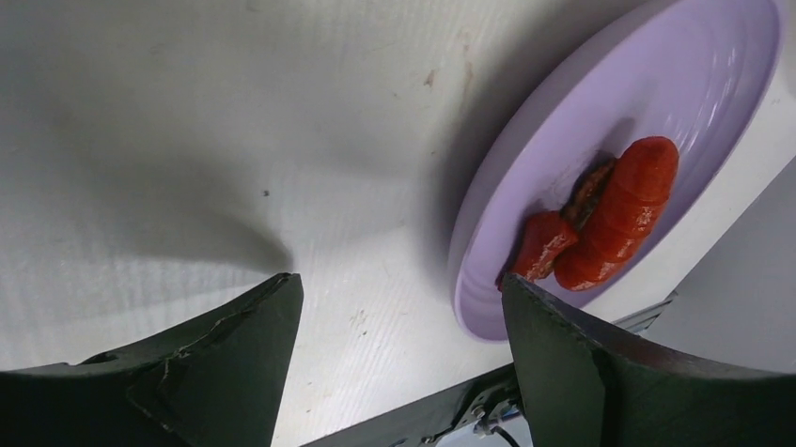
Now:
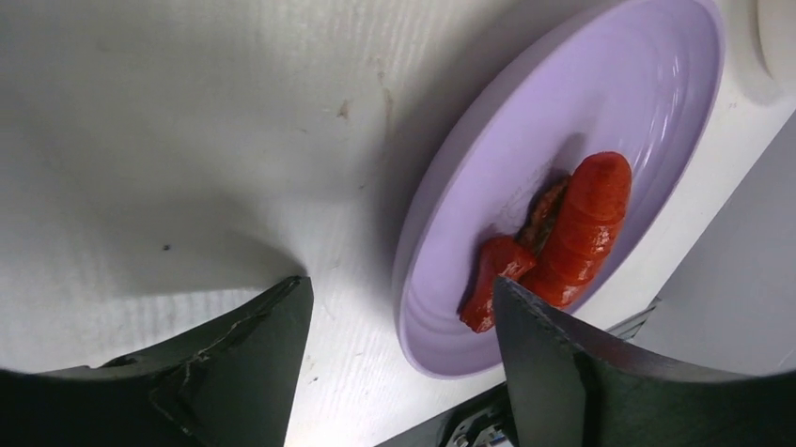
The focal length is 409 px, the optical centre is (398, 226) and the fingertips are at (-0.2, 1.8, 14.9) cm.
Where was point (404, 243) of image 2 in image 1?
[465, 211]
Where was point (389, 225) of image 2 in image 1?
[453, 193]
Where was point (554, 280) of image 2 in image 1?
[594, 256]
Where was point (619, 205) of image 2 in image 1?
[665, 187]
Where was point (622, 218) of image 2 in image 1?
[666, 200]
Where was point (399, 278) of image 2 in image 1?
[459, 246]
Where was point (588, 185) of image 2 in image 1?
[636, 167]
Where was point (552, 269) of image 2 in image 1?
[593, 245]
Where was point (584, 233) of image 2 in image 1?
[627, 212]
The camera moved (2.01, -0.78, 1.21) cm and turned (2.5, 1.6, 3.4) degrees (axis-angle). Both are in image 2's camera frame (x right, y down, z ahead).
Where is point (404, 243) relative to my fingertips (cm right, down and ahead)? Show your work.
In image 1: (465, 211)
Lens distortion: small
With the camera's turn undone = (465, 211) rotated by (-2.5, -1.6, -3.4) degrees = (453, 225)
Parallax in x = 453 - 404 = 49 px
Pixels from centre = 453 - 398 = 55 px
Depth = (focal length * move right - pixels from centre * move ahead) / parallax = (409 * 2.01 - 55 * 1.21) / 49 = (822.09 - 66.55) / 49 = 755.54 / 49 = 15.4 cm
Right of the camera = (x - centre x) * depth / focal length = (404 - 398) * 15.4 / 409 = 0.2 cm
Down from the camera = (y - centre y) * depth / focal length = (243 - 226) * 15.4 / 409 = 0.6 cm
Offset = (right, down, depth) - fingertips = (0.2, 0.6, 15.4) - (-0.2, 1.8, 14.9) = (0.4, -1.2, 0.5) cm
Between the fingers? maybe
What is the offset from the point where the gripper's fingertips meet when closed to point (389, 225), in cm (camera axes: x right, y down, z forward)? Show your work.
In image 1: (453, 193)
Lens distortion: small
With the camera's turn undone = (453, 193) rotated by (-2.5, -1.6, -3.4) degrees = (440, 208)
Parallax in x = 440 - 389 = 51 px
Pixels from centre = 440 - 398 = 42 px
Depth = (focal length * move right - pixels from centre * move ahead) / parallax = (409 * 2.01 - 42 * 1.21) / 51 = (822.09 - 50.82) / 51 = 771.27 / 51 = 15.1 cm
Right of the camera = (x - centre x) * depth / focal length = (389 - 398) * 15.1 / 409 = -0.3 cm
Down from the camera = (y - centre y) * depth / focal length = (225 - 226) * 15.1 / 409 = 0.0 cm
Offset = (right, down, depth) - fingertips = (-0.3, 0.0, 15.1) - (-0.2, 1.8, 14.9) = (-0.1, -1.8, 0.2) cm
Between the fingers? no
